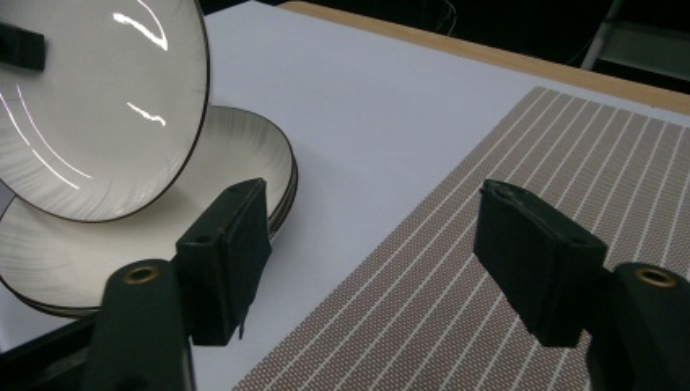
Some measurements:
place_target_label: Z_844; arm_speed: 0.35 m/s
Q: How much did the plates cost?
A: The photo can't tell us what the plates cost.
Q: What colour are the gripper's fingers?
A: The gripper's fingers are black.
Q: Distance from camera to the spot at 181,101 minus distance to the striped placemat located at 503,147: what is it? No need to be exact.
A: Approximately -8 cm
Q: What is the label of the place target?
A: The place target's label is Z_844.
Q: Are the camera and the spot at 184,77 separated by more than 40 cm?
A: No
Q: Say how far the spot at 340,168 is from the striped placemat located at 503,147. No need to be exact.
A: Approximately 14 cm
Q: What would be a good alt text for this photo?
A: A robot gripper's view of a tabletop with a stack of plates, another plate held above it, and a striped mat to the right.
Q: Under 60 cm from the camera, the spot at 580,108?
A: Yes
